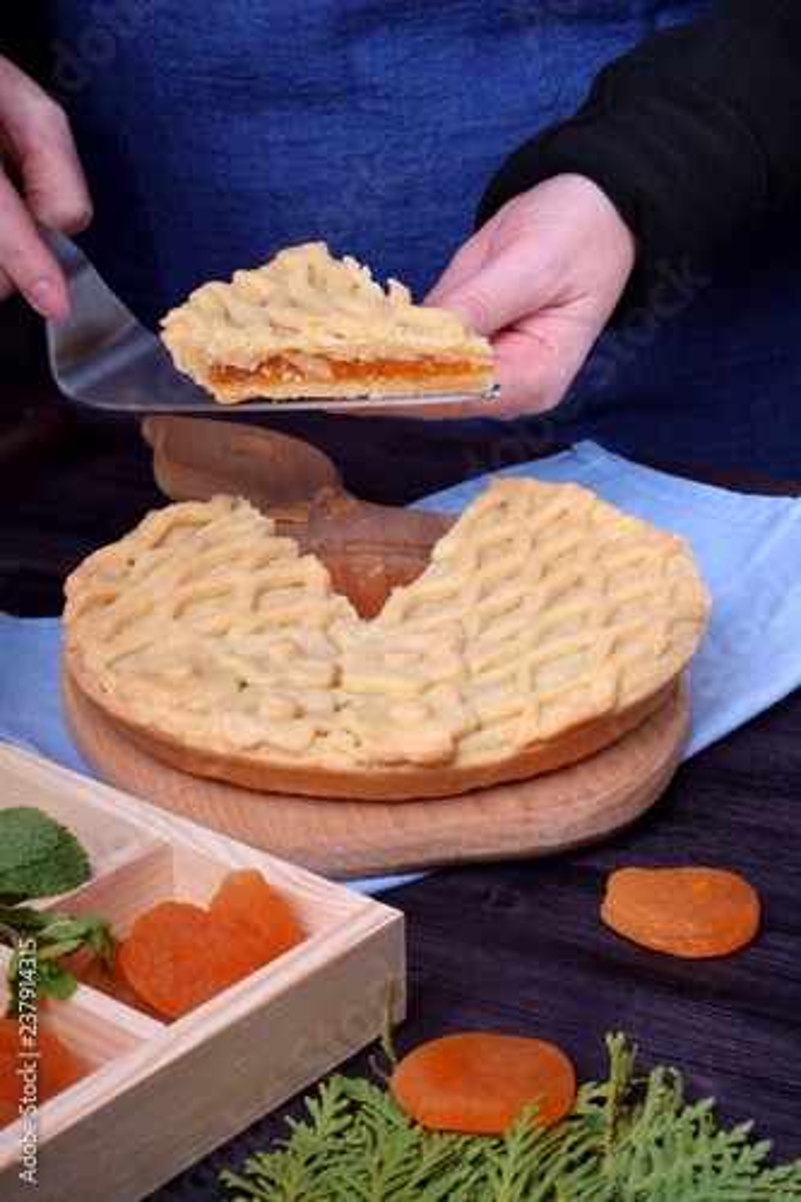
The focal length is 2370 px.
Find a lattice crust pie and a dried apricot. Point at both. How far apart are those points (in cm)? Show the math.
Lattice crust pie: pixel (402, 676), depth ≈ 80.8 cm
Dried apricot: pixel (482, 1083), depth ≈ 68.6 cm
Offset across the image ≈ 11.6 cm
Depth offset = 80.8 - 68.6 = 12.2 cm
Straight-line distance = sqrt(offset across the image^2 + depth offset^2) = sqrt(11.6^2 + 12.2^2) = 16.8 cm
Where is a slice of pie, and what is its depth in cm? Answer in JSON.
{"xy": [321, 335], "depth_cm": 87.6}
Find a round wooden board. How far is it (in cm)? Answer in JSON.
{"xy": [407, 820], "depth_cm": 78.8}
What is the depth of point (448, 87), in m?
1.07
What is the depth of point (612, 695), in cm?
79.9
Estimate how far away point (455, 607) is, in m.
0.86
